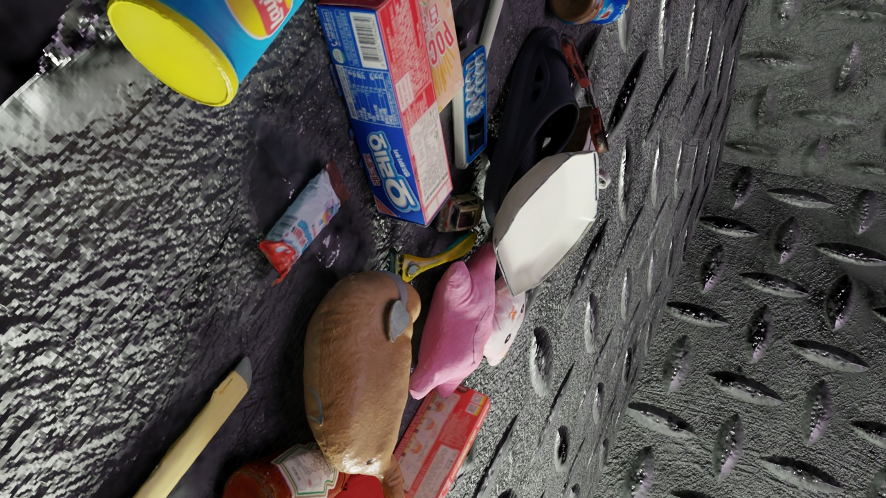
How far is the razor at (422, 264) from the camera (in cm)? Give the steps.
Edges: (389, 268), (472, 248)
Real size across the view ≈ 9.0 cm
Size in the image = sqrt((472 - 389)^2 + (268 - 248)^2) = 85 px
Focal length ≈ 640 px
Depth = focal length * real size / size in the image = 640 * 9.0 / 85 = 67.8 cm
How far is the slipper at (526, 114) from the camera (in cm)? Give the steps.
Edges: (537, 27), (492, 225)
Real size across the view ≈ 24.8 cm
Size in the image = sqrt((537 - 492)^2 + (225 - 27)^2) = 203 px
Depth = focal length * real size / size in the image = 640 * 24.8 / 203 = 78.2 cm
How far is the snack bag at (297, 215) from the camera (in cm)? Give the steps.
Edges: (333, 161), (272, 284)
Real size across the view ≈ 10.5 cm
Size in the image = sqrt((333 - 272)^2 + (284 - 161)^2) = 137 px
Depth = focal length * real size / size in the image = 640 * 10.5 / 137 = 49.1 cm
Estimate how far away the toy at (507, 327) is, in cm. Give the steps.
Edges: (503, 279), (488, 364)
Real size across the view ≈ 12.3 cm
Size in the image = sqrt((503 - 488)^2 + (364 - 279)^2) = 86 px
Depth = focal length * real size / size in the image = 640 * 12.3 / 86 = 91.5 cm
